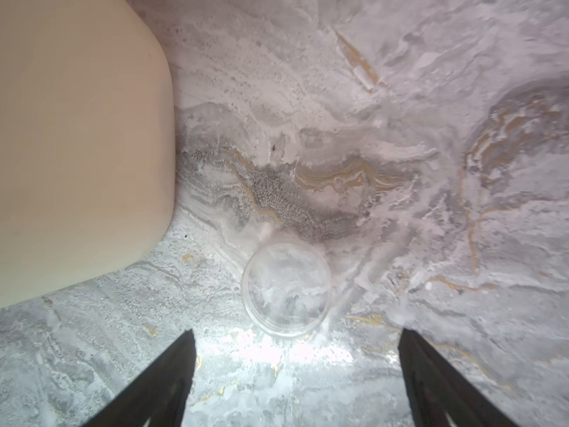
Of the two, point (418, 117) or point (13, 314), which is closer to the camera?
point (418, 117)

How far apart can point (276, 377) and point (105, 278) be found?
15.9 cm

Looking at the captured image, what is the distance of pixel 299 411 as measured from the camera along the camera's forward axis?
181mm

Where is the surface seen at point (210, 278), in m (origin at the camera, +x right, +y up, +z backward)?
(-0.058, -0.047, -0.193)

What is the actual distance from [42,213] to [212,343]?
0.139m

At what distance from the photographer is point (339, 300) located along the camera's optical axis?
177mm

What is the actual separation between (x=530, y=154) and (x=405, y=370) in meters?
0.169

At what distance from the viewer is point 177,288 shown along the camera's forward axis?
19.8 cm

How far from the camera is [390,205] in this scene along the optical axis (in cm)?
17.2

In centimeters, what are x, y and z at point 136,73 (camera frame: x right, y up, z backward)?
(-9.0, 7.9, -14.9)

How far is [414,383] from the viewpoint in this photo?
0.277 ft

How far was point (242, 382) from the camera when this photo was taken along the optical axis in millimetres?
188

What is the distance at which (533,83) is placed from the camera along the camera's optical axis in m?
0.157

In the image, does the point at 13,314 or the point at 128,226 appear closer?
the point at 128,226

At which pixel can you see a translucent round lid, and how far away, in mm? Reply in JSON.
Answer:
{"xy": [287, 289], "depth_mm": 183}

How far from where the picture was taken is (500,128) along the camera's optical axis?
0.160 m

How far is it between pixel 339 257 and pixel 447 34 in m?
0.171

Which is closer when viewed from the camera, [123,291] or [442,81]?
[442,81]
